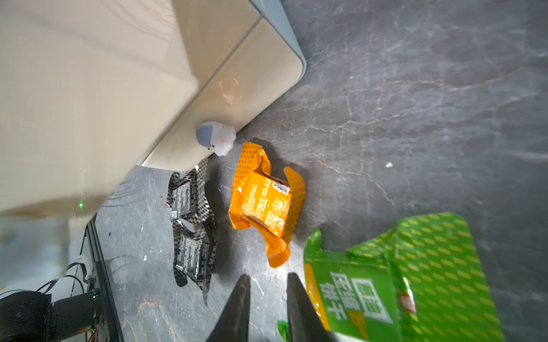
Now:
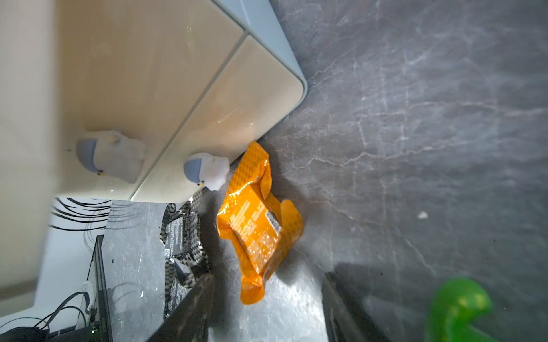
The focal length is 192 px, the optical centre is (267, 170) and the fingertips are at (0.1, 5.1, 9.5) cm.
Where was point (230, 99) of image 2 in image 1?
[241, 74]
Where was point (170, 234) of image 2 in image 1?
[176, 198]
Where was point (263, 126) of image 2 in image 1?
[266, 100]
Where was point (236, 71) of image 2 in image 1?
[249, 48]
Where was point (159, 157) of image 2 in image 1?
[172, 125]
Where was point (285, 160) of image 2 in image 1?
[285, 129]
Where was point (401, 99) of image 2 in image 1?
[379, 78]
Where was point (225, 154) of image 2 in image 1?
[232, 124]
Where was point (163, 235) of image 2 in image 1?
[169, 199]
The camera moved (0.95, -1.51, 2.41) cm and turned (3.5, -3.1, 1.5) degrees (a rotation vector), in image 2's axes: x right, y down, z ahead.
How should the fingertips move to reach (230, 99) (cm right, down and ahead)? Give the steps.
Same point in image 1: (241, 74)
Lens distortion: small
Corrected for the turn = (241, 74) rotated by (-3.5, 3.1, -1.5) degrees = (250, 89)
Disparity in x = 250 - 230 = 20 px
Pixels from centre = 250 - 267 = -17 px
Depth = (focal length · move right - pixels from centre · move ahead) / disparity = (192 · 0.95 - (-17) · 2.41) / 20 = (182.4 - (-40.97)) / 20 = 223.37 / 20 = 11.2 cm
Right of the camera ≈ -2.2 cm
Down from the camera ≈ -3.8 cm
Offset = (right, down, depth) - fingertips = (-2.2, -3.8, 11.2) - (0.1, 5.1, 9.5) = (-2.3, -8.9, 1.7) cm
Would the fingertips close on that exact spot? no
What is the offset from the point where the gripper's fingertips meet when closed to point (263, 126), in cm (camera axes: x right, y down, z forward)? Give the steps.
Same point in image 1: (266, 100)
Lens distortion: small, but non-square pixels can throw off triangulation
Estimated depth ≈ 13.4 cm
Right of the camera ≈ -0.3 cm
Down from the camera ≈ -2.9 cm
Offset = (right, down, depth) - fingertips = (-0.3, -2.9, 13.4) - (0.1, 5.1, 9.5) = (-0.4, -8.0, 3.9) cm
Would the fingertips close on that exact spot? no
